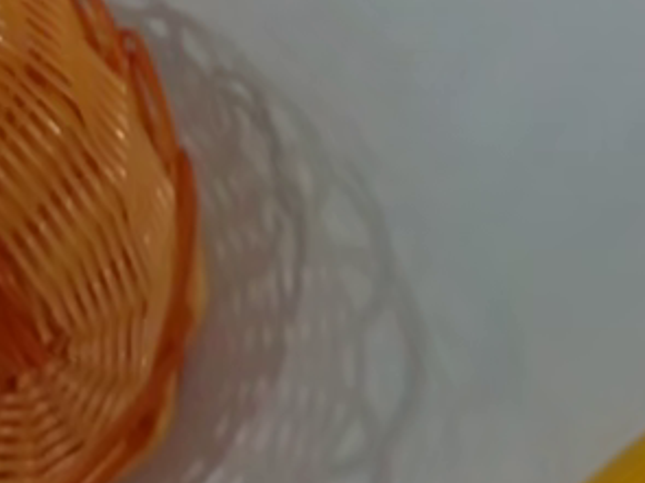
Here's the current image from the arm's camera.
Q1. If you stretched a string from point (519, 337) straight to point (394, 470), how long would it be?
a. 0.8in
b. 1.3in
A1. b.

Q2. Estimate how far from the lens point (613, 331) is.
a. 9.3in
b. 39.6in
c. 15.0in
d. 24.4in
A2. a.

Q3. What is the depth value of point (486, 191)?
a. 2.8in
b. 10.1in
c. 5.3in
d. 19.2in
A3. b.

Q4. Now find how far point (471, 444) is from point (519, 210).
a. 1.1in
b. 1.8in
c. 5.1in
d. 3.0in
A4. b.

